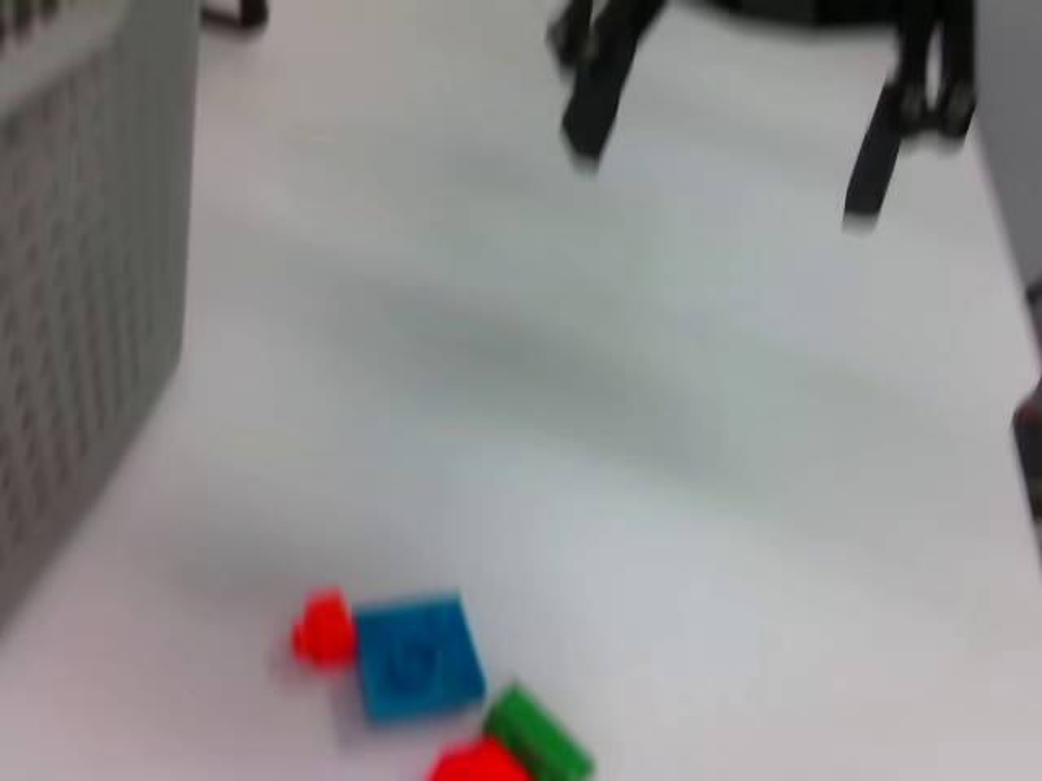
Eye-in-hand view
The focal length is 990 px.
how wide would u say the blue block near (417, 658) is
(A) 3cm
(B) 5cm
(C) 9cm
(A)

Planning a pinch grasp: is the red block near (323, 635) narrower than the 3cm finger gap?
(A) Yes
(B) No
(A)

